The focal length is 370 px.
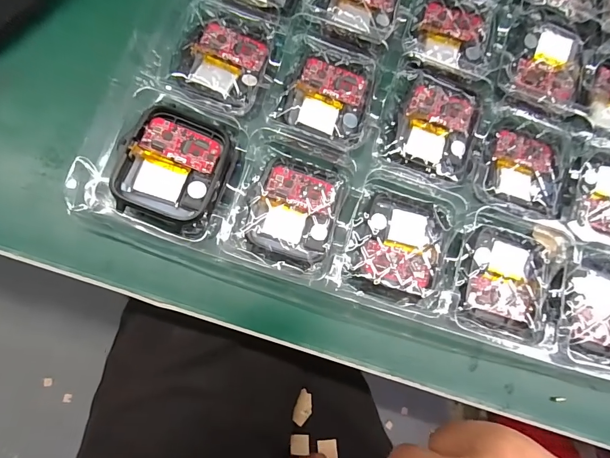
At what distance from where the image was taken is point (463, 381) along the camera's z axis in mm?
168

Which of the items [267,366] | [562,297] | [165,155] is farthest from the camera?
[267,366]

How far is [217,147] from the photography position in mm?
150

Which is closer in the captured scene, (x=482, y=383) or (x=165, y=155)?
(x=165, y=155)

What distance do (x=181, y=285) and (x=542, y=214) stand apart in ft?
0.544

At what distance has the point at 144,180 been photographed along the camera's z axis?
0.141 meters

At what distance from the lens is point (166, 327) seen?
22.9cm

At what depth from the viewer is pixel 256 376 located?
0.236 metres

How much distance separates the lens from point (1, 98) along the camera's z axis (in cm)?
15.6

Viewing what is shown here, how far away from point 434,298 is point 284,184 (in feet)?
0.263

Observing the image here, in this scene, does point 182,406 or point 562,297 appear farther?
point 182,406

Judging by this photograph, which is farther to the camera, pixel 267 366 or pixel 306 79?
pixel 267 366

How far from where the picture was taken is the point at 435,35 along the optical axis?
0.625 ft

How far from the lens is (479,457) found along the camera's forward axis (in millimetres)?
131

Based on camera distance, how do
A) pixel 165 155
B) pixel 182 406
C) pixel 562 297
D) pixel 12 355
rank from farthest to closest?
1. pixel 12 355
2. pixel 182 406
3. pixel 562 297
4. pixel 165 155

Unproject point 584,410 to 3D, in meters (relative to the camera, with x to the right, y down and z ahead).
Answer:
(0.130, 0.084, 0.175)

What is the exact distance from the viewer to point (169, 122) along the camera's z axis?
0.147 metres

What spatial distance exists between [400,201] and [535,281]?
0.228ft

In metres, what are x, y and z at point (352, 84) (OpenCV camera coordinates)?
(0.022, -0.068, 0.174)

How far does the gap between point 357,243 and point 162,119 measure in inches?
3.74

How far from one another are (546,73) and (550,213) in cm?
7.4

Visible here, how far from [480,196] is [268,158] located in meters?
0.097

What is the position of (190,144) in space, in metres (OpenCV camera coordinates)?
(-0.047, -0.034, 0.147)
